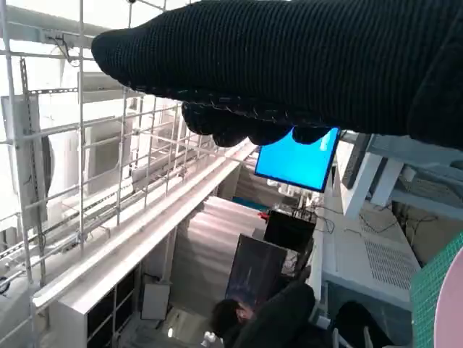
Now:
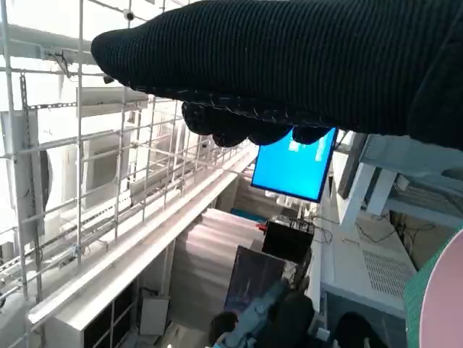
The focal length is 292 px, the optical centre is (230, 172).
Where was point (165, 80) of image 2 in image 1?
on the gripper
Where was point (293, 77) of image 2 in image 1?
on the gripper
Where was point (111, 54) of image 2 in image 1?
on the gripper
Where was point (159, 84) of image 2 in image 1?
on the gripper
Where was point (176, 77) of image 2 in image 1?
on the gripper
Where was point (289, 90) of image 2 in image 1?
on the gripper
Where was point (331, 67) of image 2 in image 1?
on the gripper
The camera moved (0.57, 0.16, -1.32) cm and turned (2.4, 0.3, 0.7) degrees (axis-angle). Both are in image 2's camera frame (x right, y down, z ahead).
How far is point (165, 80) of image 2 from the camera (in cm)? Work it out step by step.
In image 1: it moves with the camera, so can't triangulate
Depth by eye ≈ 7.0 cm
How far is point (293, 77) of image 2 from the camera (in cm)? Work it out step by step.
In image 1: it moves with the camera, so can't triangulate
Depth by eye ≈ 5.8 cm
